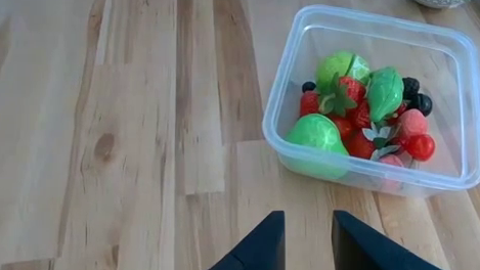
A puck slides from the red berry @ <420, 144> horizontally toward the left border of the image. Will it go over the image's central vertical line?
=> yes
Making a two-panel strip of the strawberry @ <310, 96> and the red berry arranged as they are in the photo, which panel goes on the right, the red berry or the strawberry @ <310, 96>?
=> the red berry
Scanning the photo from top to bottom, which of the red berry or the strawberry @ <310, 96> would you reach last?
=> the red berry
Calling sorted(objects, key=lambda o: o.y) on pixel coordinates with y pointing down, which is first, the strawberry @ <310, 96> or the red berry?
=> the strawberry
